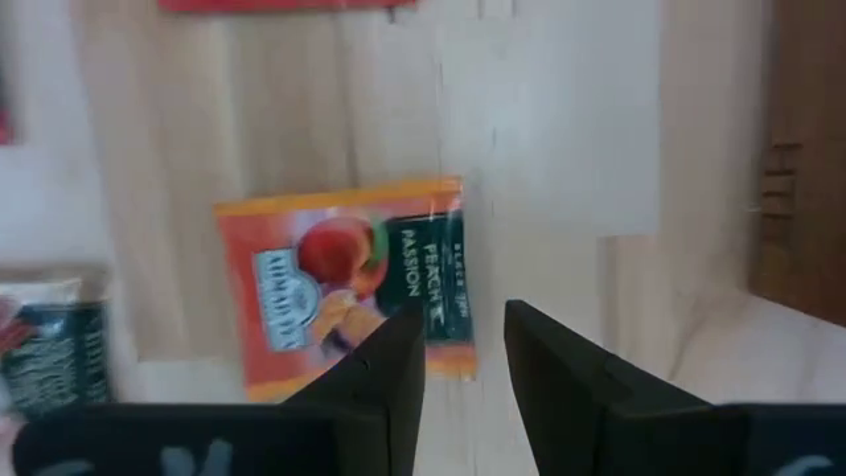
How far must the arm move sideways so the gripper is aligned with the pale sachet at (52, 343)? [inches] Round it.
5 in left.

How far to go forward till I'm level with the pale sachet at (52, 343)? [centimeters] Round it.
2 cm.

